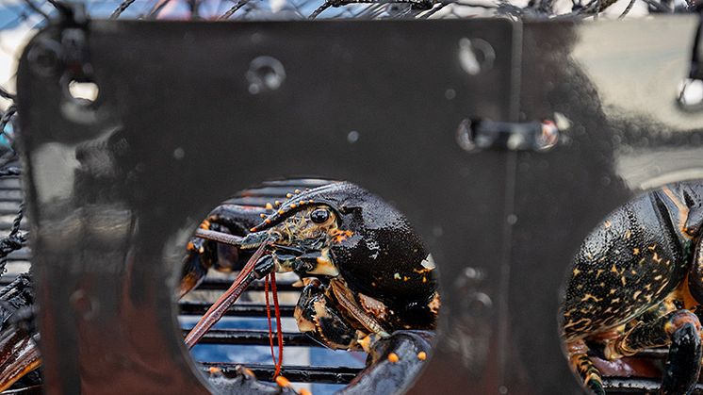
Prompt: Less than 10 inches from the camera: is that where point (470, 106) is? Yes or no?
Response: yes

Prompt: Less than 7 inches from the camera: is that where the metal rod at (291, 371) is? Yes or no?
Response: no

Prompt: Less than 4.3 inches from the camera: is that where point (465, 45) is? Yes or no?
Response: no

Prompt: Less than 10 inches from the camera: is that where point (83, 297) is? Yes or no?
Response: yes

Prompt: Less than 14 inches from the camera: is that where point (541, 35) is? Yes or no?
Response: yes

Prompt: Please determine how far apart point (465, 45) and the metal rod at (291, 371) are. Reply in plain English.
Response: The 3D distance between point (465, 45) and the metal rod at (291, 371) comes to 164 millimeters.

